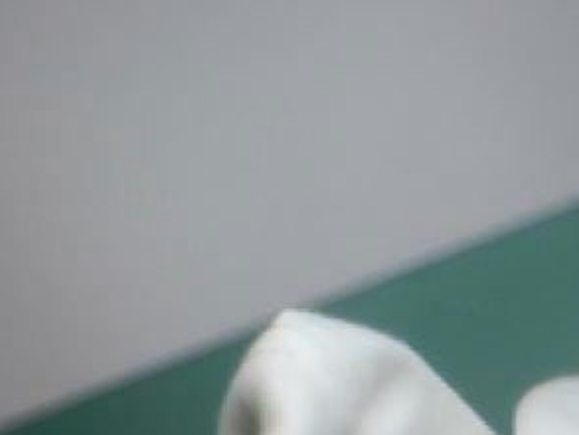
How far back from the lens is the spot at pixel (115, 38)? Maybe 57.7 cm.
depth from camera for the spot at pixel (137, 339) 58.7 cm.
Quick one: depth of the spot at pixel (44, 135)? Roughly 56.7 cm from the viewpoint.
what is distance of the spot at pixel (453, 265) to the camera Looks like 61.0 cm.
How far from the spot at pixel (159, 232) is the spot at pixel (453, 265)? It's about 18.4 cm.
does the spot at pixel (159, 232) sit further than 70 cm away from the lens nope
